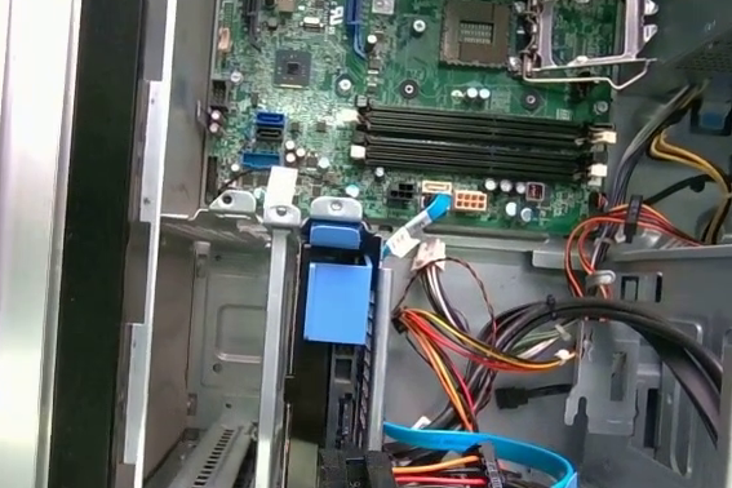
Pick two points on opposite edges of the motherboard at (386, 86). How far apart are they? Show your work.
Physical size ≈ 24.1 cm
Endpoints: (213, 77), (610, 99)
Size in the image = √((610 - 213)² + (99 - 77)²) = 398 px
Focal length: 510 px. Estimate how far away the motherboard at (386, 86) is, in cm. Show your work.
Depth = focal length · physical size / size in the image = 510 · 24.1 / 398 = 30.9 cm
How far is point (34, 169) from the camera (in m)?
0.326
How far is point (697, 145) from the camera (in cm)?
31.9
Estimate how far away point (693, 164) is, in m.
0.263
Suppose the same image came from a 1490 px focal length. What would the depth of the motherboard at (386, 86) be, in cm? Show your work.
Depth = focal length · physical size / size in the image = 1490 · 24.1 / 398 = 90.2 cm
